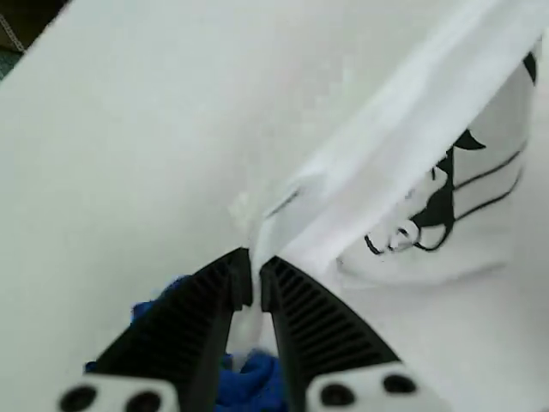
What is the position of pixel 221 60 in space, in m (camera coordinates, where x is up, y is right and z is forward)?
(0.121, -0.043, 0.324)

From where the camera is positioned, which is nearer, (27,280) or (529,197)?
(529,197)

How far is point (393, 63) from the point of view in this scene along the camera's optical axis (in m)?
0.281

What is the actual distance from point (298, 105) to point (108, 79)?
0.185m

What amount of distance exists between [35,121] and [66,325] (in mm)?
204

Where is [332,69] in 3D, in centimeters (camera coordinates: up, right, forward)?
(10.4, 4.4, 29.5)

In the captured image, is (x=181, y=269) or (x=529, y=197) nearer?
(x=529, y=197)

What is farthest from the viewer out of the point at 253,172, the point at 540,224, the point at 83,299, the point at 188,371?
the point at 83,299

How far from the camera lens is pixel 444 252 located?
10.63 inches

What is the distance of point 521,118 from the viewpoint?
0.252m

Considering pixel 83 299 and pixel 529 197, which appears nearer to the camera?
pixel 529 197

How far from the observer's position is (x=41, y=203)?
386mm

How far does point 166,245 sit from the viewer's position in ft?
1.116

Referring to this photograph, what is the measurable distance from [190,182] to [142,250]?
7.7 cm

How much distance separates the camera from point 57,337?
382 mm

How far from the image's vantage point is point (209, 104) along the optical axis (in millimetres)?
327

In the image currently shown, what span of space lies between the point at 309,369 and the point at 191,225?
26.2cm

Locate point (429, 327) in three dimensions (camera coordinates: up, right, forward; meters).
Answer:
(-0.086, 0.110, 0.276)

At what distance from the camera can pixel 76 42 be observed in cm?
37.2

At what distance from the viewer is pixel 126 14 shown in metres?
0.354

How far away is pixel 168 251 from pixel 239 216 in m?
0.074

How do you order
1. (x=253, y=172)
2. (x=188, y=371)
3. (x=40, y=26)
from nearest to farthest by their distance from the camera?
(x=188, y=371) < (x=253, y=172) < (x=40, y=26)

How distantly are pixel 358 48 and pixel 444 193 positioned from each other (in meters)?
0.123
